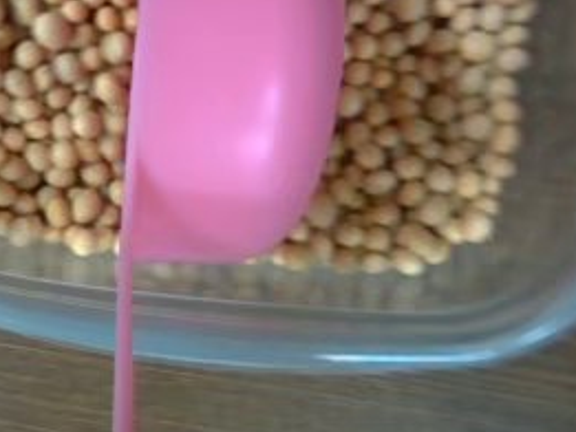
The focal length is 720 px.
### Taking the surface at column 261, row 87 as the closer one, how much farther is the surface at column 16, row 430? Roughly is fine. Answer in a sentence.
Seen from the camera, the surface at column 16, row 430 lies further off than the surface at column 261, row 87 by about 9 centimetres.

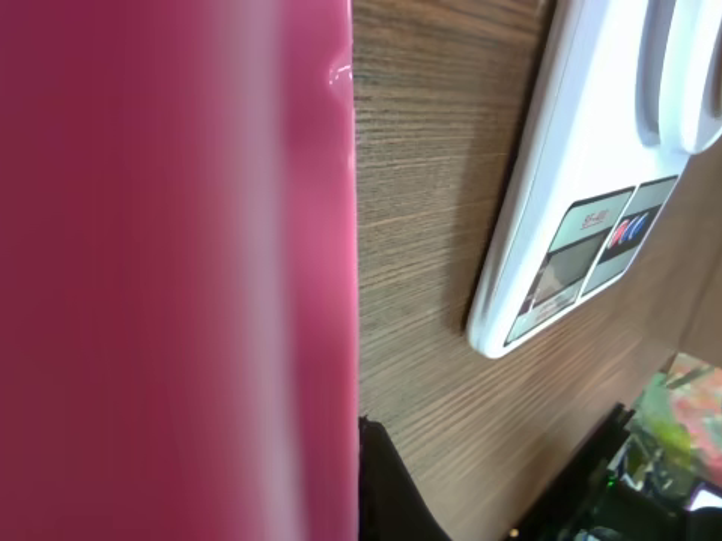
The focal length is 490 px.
### Taking the surface at column 427, row 108 as the closer one, how much farther is the surface at column 501, row 287? Roughly is fine. Answer in a sentence.
Seen from the camera, the surface at column 501, row 287 lies further off than the surface at column 427, row 108 by about 4 centimetres.

